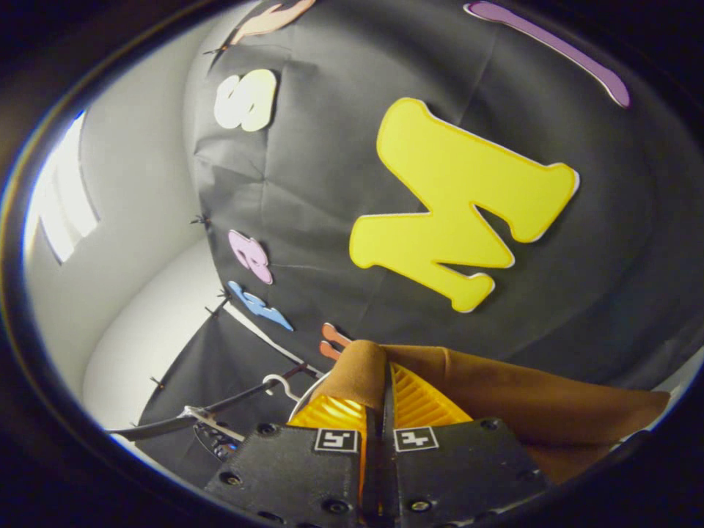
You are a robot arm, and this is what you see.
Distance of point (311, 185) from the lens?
Around 44.6 cm

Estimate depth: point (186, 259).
Around 183.9 cm

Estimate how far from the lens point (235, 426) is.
Around 88.9 cm

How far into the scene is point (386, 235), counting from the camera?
Around 39.8 cm

